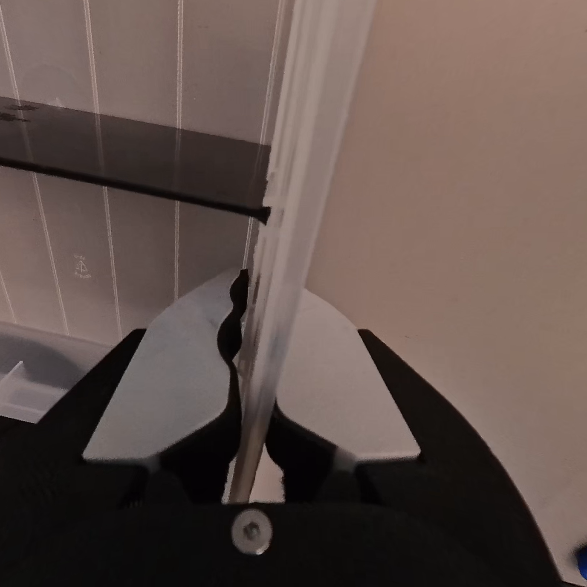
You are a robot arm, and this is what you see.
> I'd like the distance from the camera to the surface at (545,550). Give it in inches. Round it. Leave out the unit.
2
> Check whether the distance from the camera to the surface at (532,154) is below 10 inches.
yep
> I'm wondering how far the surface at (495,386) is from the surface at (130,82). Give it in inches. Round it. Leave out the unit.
9
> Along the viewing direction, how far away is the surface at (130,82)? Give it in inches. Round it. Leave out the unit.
5
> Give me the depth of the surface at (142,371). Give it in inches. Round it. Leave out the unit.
3
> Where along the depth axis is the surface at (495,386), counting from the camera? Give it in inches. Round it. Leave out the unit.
8
